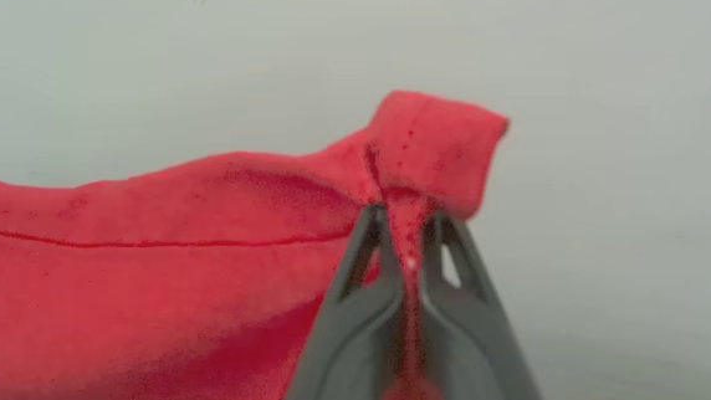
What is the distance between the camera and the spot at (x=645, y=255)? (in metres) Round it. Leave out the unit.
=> 0.62
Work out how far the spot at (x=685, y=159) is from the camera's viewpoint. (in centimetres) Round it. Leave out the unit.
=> 56
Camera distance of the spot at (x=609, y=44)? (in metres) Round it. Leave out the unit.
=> 0.53
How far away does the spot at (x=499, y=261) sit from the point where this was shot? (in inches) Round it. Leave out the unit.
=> 27
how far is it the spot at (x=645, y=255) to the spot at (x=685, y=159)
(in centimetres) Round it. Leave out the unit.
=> 12
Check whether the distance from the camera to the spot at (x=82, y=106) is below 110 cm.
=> yep
